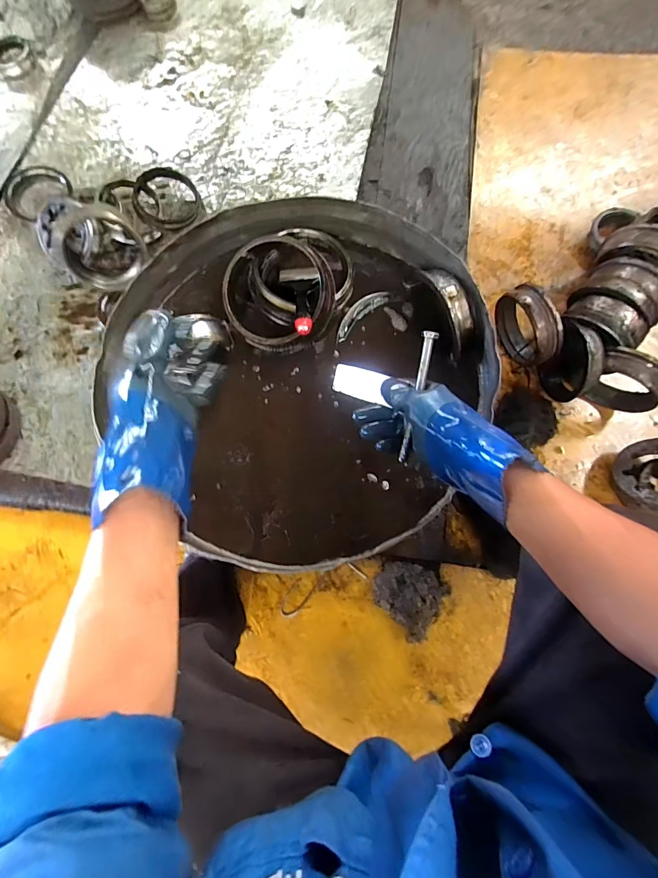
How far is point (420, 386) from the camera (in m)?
0.451
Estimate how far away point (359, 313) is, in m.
0.669
